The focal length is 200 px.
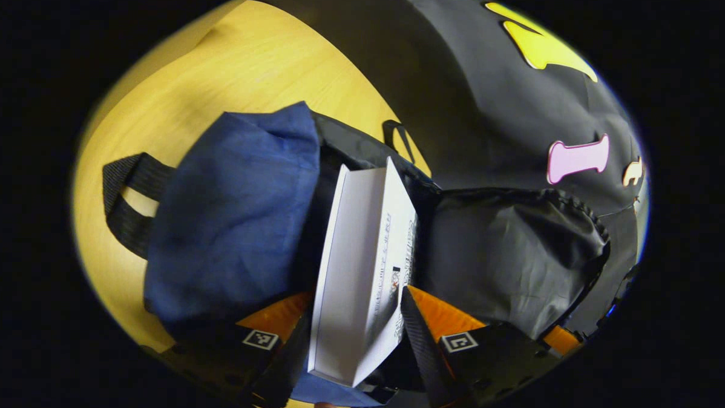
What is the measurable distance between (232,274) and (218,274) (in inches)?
0.41

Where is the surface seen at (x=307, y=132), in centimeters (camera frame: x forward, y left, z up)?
(13.9, 4.4, 6.4)

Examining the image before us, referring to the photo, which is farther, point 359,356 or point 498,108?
point 498,108

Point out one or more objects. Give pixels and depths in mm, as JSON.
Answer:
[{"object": "white book", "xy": [361, 257], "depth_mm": 97}, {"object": "blue schoolbag", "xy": [231, 215], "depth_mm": 100}]

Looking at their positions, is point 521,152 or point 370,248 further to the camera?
point 521,152

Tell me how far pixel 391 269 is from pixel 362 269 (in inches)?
1.05

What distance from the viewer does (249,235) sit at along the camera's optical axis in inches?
4.29

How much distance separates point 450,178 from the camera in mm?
560

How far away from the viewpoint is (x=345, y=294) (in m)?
0.091

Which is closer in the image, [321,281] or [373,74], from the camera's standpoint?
[321,281]

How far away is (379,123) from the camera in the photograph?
0.338 meters

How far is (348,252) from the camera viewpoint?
100mm

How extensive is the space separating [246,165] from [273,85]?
12.6 cm

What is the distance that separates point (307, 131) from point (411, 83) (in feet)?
0.955

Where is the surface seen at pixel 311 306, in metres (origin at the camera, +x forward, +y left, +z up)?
(0.101, 0.033, -0.072)

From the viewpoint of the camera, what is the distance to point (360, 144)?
170mm

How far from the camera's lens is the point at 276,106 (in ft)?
0.525

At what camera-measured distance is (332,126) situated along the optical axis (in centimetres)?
15.8
